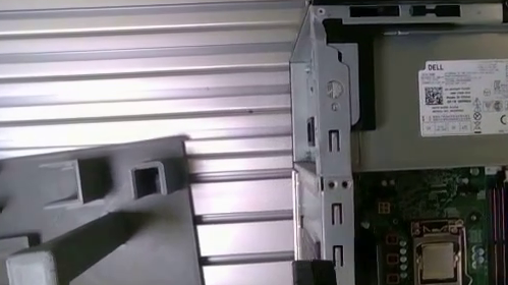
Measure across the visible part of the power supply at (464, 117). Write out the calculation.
True size ≈ 7.7 cm
Endpoints: (461, 30), (467, 165)
Size in pixels = √((467 - 461)² + (165 - 30)²) = 135 px
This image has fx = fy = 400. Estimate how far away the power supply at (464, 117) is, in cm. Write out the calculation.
Distance = focal length · true size / size in pixels = 400 · 7.7 / 135 = 22.8 cm
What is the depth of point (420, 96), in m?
0.23
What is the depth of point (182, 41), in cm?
37.2
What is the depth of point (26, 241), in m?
0.36
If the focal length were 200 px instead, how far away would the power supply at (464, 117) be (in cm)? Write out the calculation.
Distance = focal length · true size / size in pixels = 200 · 7.7 / 135 = 11.4 cm
